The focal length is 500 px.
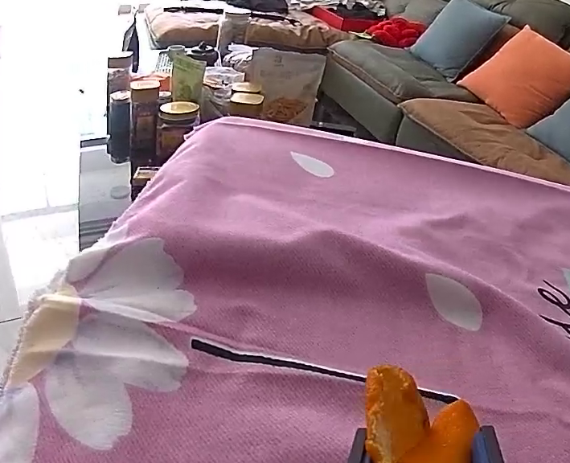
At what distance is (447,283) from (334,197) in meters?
0.104

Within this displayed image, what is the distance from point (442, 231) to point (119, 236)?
190mm

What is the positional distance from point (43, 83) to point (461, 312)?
3026mm

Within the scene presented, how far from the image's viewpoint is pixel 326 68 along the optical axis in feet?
7.268

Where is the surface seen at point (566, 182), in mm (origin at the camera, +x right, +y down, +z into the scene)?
(775, -164, 1232)

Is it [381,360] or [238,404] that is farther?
[381,360]

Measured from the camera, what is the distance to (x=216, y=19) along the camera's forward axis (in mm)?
2152

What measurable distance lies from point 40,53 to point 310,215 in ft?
11.977

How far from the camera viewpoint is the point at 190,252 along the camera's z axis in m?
0.236

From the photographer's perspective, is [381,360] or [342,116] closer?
[381,360]

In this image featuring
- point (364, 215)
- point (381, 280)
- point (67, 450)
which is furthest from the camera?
point (364, 215)

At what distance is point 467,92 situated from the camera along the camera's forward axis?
1.805 meters

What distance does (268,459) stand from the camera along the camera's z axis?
159mm

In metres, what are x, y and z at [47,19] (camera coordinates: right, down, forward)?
(-2.195, -1.894, 3.721)

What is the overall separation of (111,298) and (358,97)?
6.119ft

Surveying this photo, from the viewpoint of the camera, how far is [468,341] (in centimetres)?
22.1

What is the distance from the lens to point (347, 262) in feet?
0.793

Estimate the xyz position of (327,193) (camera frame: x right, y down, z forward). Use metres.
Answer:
(0.027, -0.025, 0.321)

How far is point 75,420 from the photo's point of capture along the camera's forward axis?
165 mm

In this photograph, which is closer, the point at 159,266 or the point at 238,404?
the point at 238,404

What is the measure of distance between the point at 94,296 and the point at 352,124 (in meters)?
1.901

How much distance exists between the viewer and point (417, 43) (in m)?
2.169

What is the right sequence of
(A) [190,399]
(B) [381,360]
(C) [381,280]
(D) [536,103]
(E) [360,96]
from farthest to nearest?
1. (E) [360,96]
2. (D) [536,103]
3. (C) [381,280]
4. (B) [381,360]
5. (A) [190,399]
